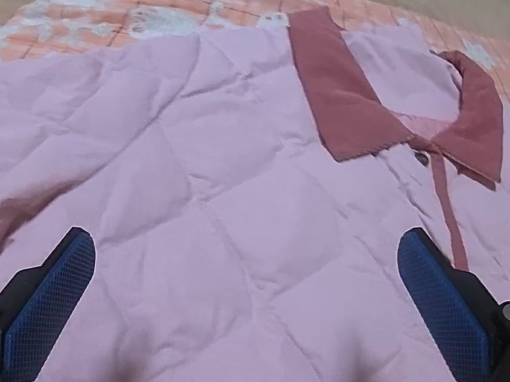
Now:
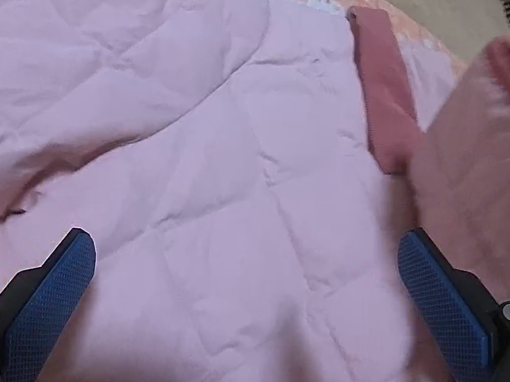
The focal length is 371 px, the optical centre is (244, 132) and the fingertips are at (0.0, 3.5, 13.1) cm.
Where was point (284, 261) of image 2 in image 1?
[220, 265]
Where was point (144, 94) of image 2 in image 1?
[77, 148]
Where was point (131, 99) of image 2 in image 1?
[67, 155]
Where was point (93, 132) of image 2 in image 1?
[35, 186]
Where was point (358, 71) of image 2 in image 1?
[298, 72]
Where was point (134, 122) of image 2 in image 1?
[69, 171]
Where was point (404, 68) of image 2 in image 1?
[350, 54]
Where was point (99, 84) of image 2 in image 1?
[43, 149]
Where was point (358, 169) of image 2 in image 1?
[306, 164]
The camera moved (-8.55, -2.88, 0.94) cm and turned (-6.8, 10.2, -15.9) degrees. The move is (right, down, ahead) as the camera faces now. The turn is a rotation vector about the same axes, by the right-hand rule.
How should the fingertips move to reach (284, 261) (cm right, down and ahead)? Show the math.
Match in image 1: (220, 265)
Lens distortion: small
Without the rotation = (220, 265) rotated by (6.8, -10.2, 15.9) degrees = (125, 201)
Shift in x = 125 − 284 = -159 px
Pixels from centre = 125 − 244 = -119 px
Depth = (focal length × move right − pixels from centre × move ahead) / shift = (371 × (-8.55) − (-119) × 0.94) / (-159) = (-3172.05 − (-111.86)) / (-159) = -3060.19 / (-159) = 19.2 cm
Right of the camera ≈ 2.2 cm
Down from the camera ≈ 7.0 cm
Offset = (right, down, depth) − fingertips = (2.2, 7.0, 19.2) − (0.0, 3.5, 13.1) = (2.2, 3.5, 6.1) cm
Between the fingers? no
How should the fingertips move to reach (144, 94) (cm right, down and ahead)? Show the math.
Match in image 1: (77, 148)
Lens distortion: too large to triangulate
Depth by eye ≈ 18.7 cm
Right of the camera ≈ -5.2 cm
Down from the camera ≈ -2.0 cm
Offset = (right, down, depth) − fingertips = (-5.2, -2.0, 18.7) − (0.0, 3.5, 13.1) = (-5.2, -5.5, 5.6) cm
Between the fingers? no
